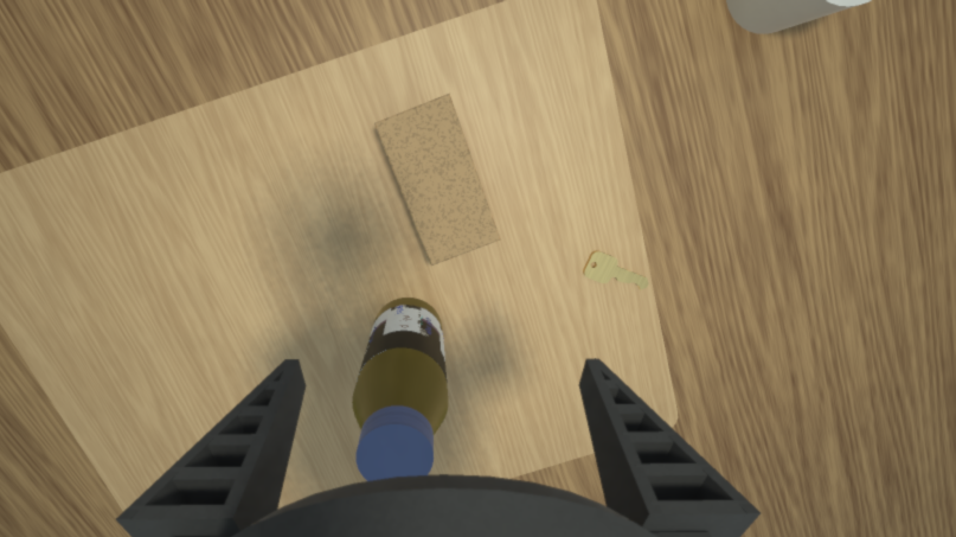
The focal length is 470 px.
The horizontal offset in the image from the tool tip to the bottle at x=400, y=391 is 1.9cm to the left.
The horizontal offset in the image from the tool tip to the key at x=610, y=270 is 10.5cm to the right.
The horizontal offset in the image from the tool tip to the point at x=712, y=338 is 18.2cm to the right.
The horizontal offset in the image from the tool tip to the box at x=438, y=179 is 0.3cm to the left.
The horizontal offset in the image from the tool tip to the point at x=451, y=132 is 0.4cm to the right.
